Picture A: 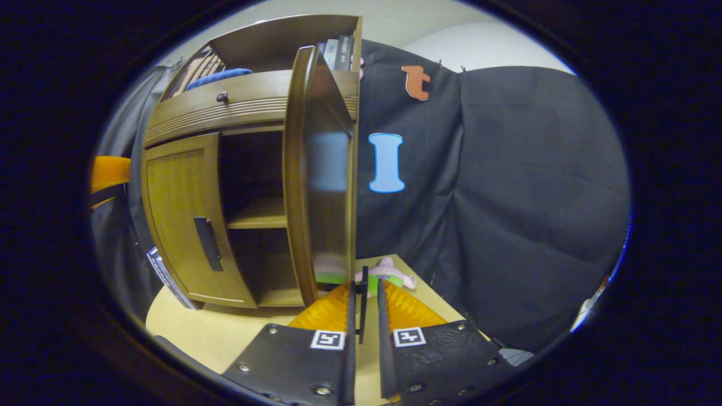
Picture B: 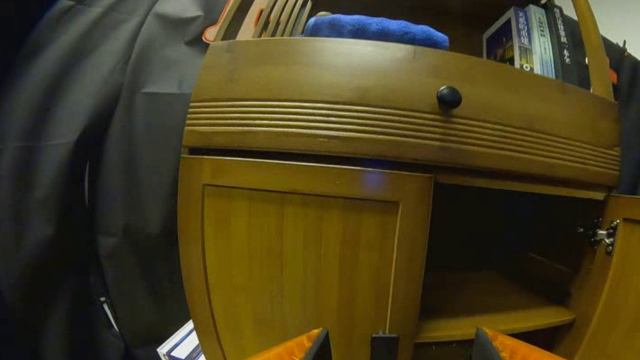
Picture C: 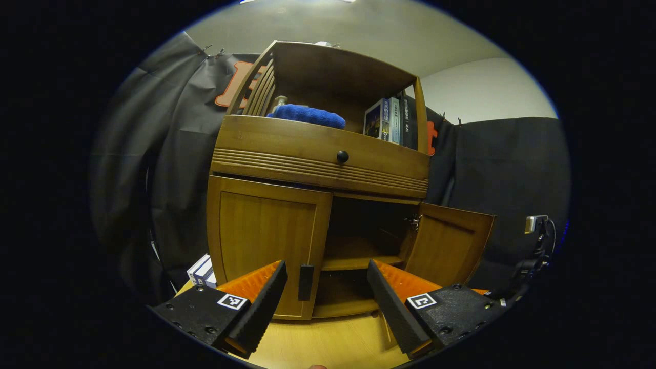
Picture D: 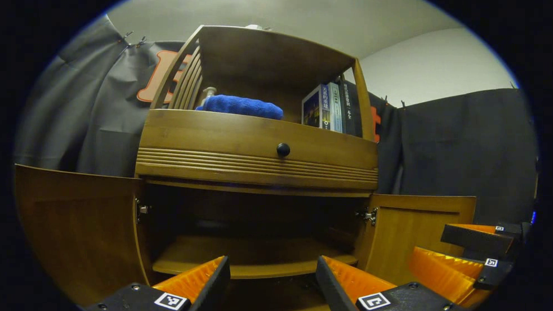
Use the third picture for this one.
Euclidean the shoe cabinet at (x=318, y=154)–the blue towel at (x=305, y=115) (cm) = 11.9
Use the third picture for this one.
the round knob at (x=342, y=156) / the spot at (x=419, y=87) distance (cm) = 49.5
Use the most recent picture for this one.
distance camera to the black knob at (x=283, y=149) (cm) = 31.5
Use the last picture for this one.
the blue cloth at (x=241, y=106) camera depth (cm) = 35.5
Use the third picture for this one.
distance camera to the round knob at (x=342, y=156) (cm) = 31.5
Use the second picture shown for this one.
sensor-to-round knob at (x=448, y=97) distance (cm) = 23.4
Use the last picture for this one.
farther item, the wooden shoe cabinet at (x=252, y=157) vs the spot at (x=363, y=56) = spot at (x=363, y=56)
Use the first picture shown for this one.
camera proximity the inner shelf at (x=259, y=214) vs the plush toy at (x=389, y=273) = inner shelf
